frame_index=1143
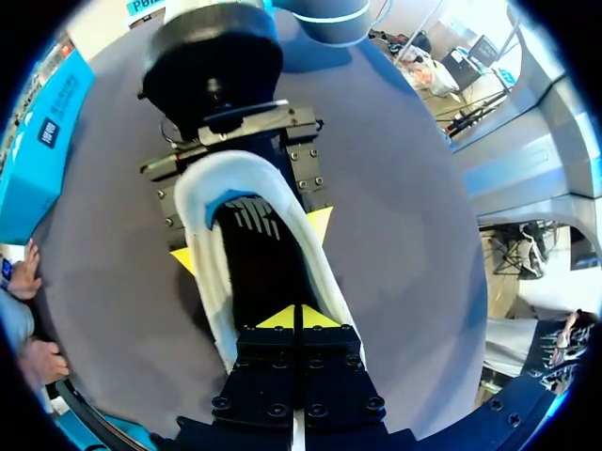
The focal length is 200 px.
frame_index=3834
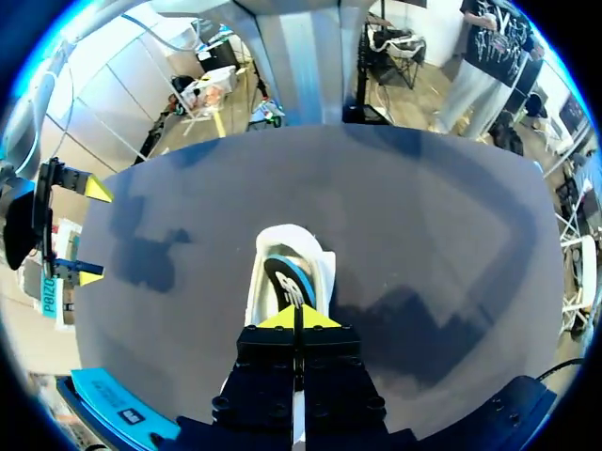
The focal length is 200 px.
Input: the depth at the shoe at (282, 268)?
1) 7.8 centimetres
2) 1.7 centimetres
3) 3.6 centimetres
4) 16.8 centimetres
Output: 4
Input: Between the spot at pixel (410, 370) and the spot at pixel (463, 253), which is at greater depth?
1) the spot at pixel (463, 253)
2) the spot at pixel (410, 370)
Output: 1
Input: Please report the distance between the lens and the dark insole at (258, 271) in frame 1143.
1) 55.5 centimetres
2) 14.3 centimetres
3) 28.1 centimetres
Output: 2
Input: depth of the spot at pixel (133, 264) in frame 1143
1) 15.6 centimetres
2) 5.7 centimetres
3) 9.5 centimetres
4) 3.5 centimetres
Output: 1
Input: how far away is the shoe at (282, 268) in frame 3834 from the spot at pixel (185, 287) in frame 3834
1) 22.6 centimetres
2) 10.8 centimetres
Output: 1
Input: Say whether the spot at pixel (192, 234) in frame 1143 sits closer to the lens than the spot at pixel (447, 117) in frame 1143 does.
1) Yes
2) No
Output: 1
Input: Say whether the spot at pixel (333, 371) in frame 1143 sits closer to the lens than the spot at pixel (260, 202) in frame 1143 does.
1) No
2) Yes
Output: 2
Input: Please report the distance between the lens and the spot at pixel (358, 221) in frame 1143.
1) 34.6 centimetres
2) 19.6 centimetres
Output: 2
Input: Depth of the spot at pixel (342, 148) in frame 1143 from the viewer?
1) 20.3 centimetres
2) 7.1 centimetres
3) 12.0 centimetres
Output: 1
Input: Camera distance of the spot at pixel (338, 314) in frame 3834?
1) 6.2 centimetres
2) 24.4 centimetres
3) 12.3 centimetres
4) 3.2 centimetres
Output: 2
